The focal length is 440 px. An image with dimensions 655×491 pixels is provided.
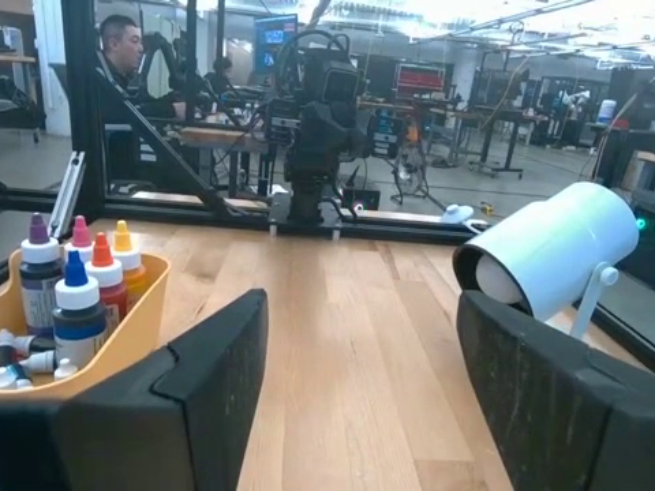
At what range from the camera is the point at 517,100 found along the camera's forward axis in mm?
4029

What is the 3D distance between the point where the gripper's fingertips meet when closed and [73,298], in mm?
264

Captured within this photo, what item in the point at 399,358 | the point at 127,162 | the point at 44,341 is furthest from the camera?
the point at 127,162

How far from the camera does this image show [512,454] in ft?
0.268

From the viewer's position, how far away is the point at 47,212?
29.62 inches

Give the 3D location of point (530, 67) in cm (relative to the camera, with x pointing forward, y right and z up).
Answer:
(395.3, 181.3, 159.4)

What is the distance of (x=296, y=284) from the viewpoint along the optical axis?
57.0cm

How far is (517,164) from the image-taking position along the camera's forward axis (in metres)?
4.137

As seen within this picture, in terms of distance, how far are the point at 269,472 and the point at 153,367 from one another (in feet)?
0.848

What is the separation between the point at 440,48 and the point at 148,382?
14.303ft

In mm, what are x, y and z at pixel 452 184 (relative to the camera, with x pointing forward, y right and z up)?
(3655, 1026, 500)

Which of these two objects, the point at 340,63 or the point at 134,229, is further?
the point at 134,229

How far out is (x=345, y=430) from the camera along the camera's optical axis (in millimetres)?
335

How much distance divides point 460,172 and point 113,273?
3986 mm

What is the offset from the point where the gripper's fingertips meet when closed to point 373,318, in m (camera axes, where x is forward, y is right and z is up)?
(0.395, 0.042, -0.064)

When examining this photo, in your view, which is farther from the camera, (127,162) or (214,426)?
(127,162)

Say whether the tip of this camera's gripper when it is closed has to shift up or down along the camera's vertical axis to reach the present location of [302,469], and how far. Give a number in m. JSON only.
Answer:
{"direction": "down", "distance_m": 0.131}

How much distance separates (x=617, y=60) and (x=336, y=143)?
14.399 ft

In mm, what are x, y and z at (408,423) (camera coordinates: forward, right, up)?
(349, 64, -140)

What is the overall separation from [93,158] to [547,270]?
65.6 centimetres

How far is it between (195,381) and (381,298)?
0.502 m

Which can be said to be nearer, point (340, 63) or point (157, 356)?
point (157, 356)

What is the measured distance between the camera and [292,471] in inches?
11.58

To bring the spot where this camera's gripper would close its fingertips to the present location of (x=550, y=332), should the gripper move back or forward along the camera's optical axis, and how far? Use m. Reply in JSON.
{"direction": "back", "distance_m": 0.027}

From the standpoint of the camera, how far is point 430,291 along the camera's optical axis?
591 mm

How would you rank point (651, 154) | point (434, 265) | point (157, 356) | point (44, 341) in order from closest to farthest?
1. point (157, 356)
2. point (44, 341)
3. point (434, 265)
4. point (651, 154)

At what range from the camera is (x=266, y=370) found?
0.393 m
